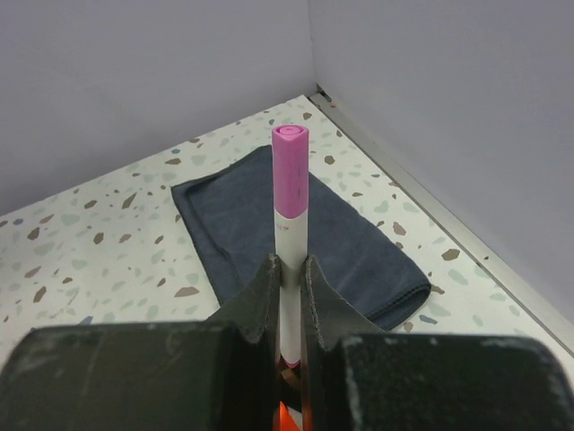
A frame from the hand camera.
[INFO] the surface at x=439, y=224 z-depth (m): 0.41
[INFO] Euclidean distance the surface at x=94, y=251 to the surface at x=273, y=64 (m): 0.40
[INFO] the surface at x=175, y=195 depth estimate (m): 0.46
[INFO] distance camera to the surface at x=112, y=31 (m): 0.46
[INFO] d(the surface at x=112, y=31, the surface at x=175, y=195) (m): 0.24
[INFO] the surface at x=174, y=232 camera depth (m): 0.45
